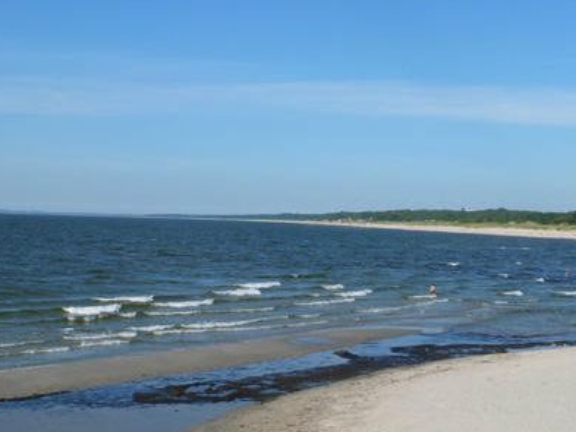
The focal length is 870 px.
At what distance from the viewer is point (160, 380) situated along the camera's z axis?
26146 millimetres

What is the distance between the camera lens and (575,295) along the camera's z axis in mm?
54146

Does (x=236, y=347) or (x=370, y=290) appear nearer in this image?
(x=236, y=347)

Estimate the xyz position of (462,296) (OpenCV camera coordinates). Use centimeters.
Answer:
(1081, 503, 5324)

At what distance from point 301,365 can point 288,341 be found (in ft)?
15.2

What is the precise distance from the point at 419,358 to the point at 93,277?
33.1 m

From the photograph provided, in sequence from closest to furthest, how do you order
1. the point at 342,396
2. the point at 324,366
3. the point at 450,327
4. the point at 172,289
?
the point at 342,396, the point at 324,366, the point at 450,327, the point at 172,289

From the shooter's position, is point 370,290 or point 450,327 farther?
point 370,290

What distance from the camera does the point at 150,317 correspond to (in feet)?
129

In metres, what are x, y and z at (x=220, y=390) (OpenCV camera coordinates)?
(-1.77, 4.77, 24.59)

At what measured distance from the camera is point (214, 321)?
38.5 meters

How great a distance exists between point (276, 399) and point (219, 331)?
40.8ft

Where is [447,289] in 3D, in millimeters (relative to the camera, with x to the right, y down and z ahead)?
(10835, 5005, 58317)

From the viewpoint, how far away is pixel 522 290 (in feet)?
188

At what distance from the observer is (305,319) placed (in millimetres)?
39848

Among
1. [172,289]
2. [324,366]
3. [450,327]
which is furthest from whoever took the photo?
[172,289]

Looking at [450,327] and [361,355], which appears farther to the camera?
[450,327]

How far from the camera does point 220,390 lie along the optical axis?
80.7ft

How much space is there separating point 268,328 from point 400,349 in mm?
6684

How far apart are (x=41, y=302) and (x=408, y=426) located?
92.1 feet

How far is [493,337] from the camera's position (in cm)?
3549

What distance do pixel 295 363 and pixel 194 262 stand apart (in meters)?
49.8

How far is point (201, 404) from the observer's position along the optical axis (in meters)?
22.7
